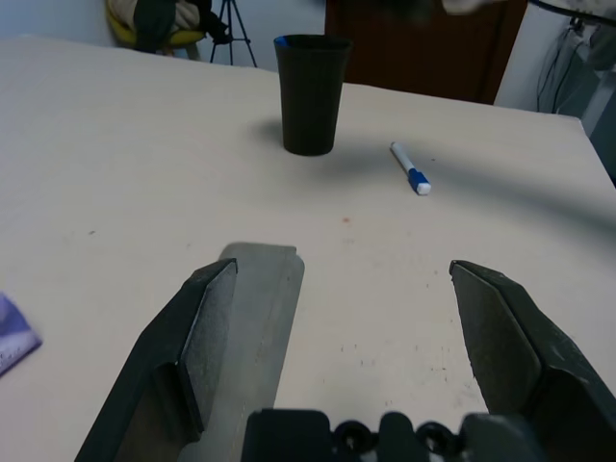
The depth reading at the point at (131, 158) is 16.4 inches.
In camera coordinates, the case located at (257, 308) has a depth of 8.4 inches.
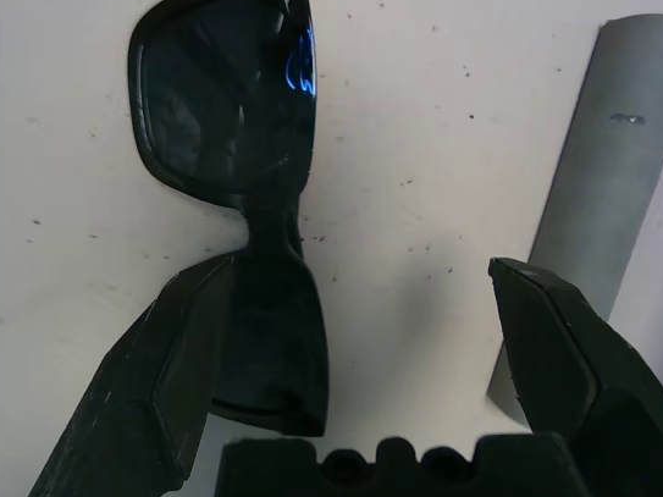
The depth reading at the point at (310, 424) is 6.8 inches.
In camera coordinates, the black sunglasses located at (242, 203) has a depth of 5.6 inches.
